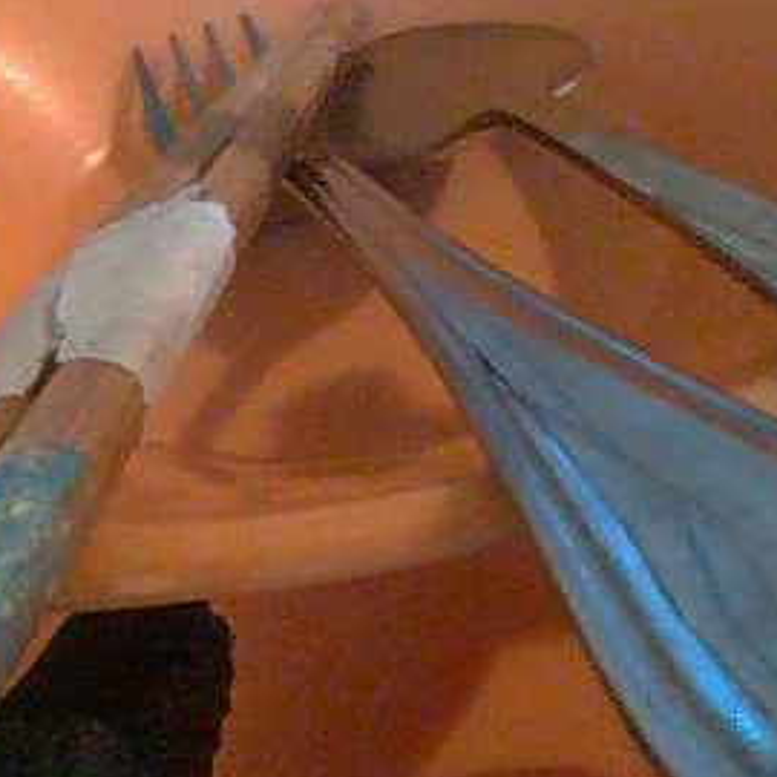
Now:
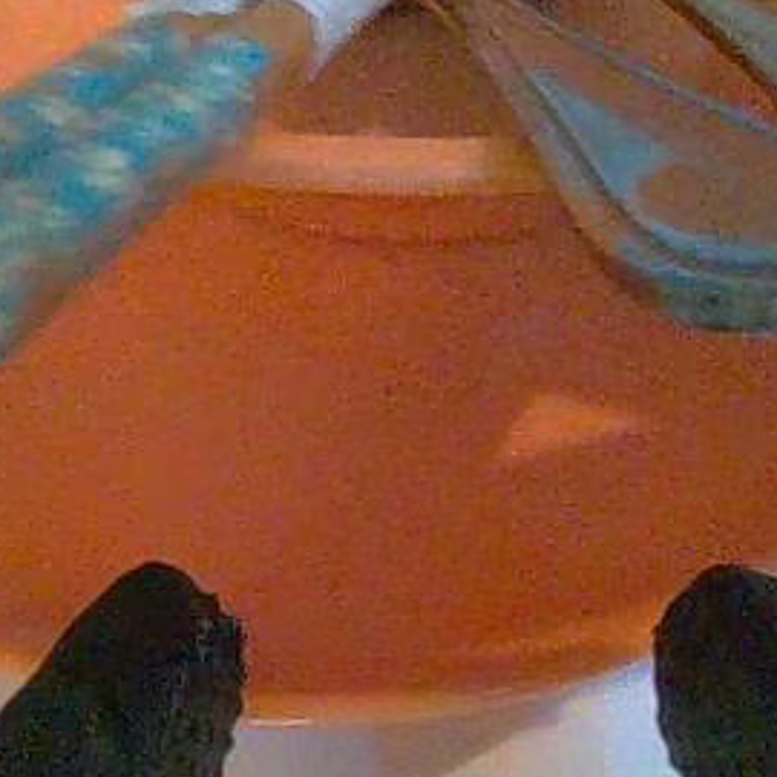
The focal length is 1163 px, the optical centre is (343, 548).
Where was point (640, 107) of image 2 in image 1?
moved
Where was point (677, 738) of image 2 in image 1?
on the gripper
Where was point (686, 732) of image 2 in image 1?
on the gripper
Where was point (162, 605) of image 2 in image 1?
on the gripper
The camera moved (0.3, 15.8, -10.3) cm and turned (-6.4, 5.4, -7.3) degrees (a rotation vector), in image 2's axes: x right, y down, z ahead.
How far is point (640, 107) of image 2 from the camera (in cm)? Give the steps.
Match in image 1: it moved, so can't triangulate
Depth by eye ≈ 8.7 cm
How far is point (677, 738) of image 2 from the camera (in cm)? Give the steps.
Match in image 1: it moves with the camera, so can't triangulate
Depth by eye ≈ 10.4 cm
